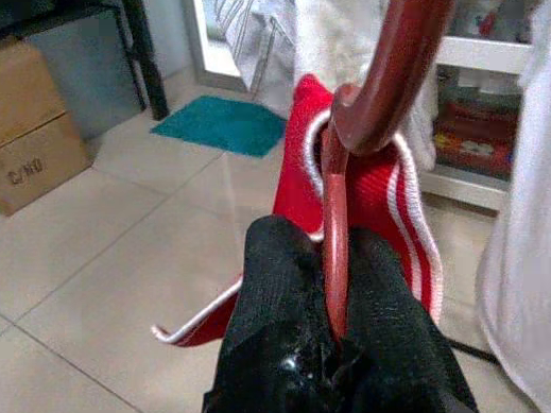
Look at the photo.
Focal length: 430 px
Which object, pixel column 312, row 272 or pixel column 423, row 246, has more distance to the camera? pixel column 423, row 246
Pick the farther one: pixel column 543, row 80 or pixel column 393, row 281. pixel column 543, row 80
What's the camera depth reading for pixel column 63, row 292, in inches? 43.0 inches
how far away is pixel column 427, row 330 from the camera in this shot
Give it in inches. 2.5 inches
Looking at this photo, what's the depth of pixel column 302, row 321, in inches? 2.4 inches
